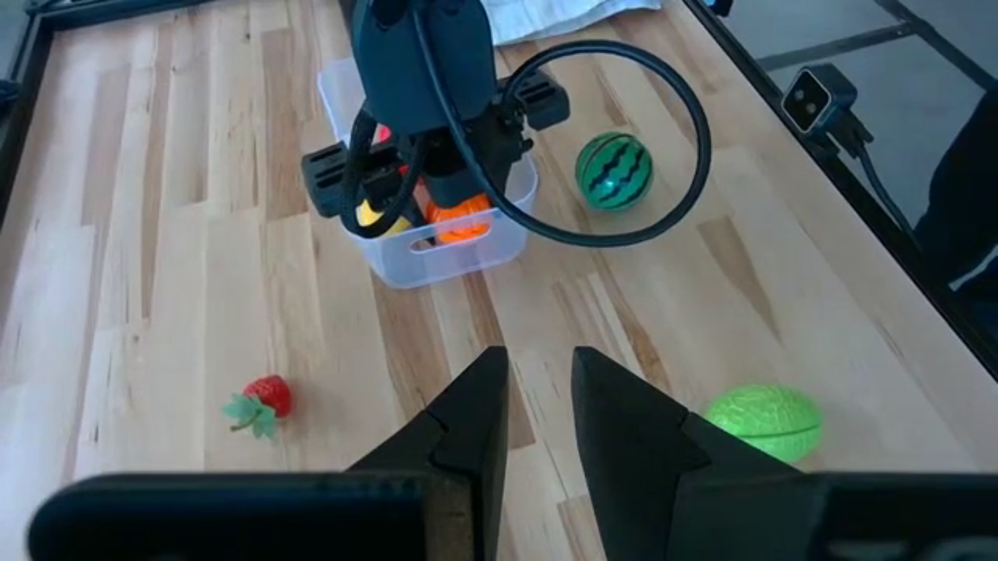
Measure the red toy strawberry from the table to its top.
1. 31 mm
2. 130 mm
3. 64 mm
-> 1
